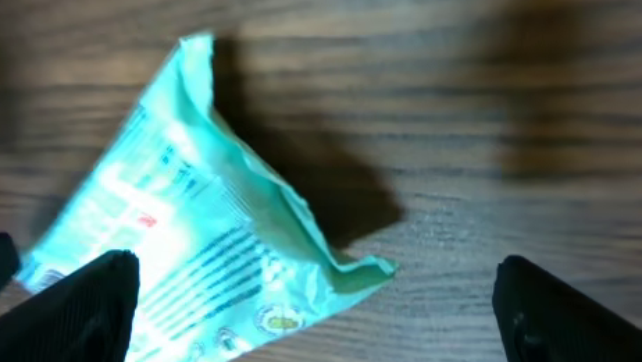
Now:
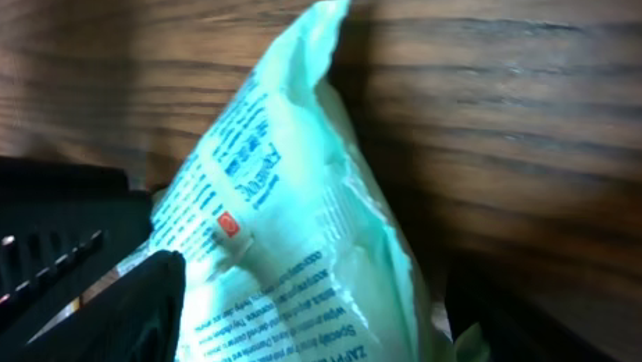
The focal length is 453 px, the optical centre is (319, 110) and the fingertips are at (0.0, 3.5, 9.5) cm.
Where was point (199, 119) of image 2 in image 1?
[90, 133]
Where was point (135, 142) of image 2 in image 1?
[28, 162]
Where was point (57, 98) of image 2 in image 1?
out of view
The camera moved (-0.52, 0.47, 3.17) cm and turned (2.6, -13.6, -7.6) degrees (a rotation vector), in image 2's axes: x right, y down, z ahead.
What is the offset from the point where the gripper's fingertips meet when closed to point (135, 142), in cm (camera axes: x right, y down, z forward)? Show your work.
Match in image 1: (28, 162)
Lens distortion: small, but the shift is too small to rely on once the turn is undone
Estimated depth ≈ 15.1 cm
Right of the camera = (x − centre x) × depth / focal length = (135 − 319) × 15.1 / 453 = -6.1 cm
Down from the camera = (y − centre y) × depth / focal length = (142 − 110) × 15.1 / 453 = 1.1 cm
Offset = (right, down, depth) − fingertips = (-6.1, 1.1, 15.1) − (0.0, 3.5, 9.5) = (-6.1, -2.4, 5.6) cm
If I closed now, would that point be between the fingertips? no
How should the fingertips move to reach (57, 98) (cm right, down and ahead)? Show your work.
Match in image 1: out of view, so can't triangulate
Estimated depth ≈ 17.4 cm
Right of the camera = (x − centre x) × depth / focal length = (57 − 319) × 17.4 / 453 = -10.1 cm
Down from the camera = (y − centre y) × depth / focal length = (98 − 110) × 17.4 / 453 = -0.5 cm
Offset = (right, down, depth) − fingertips = (-10.1, -0.5, 17.4) − (0.0, 3.5, 9.5) = (-10.1, -4.0, 7.9) cm
If I closed now, would that point be between the fingertips? no
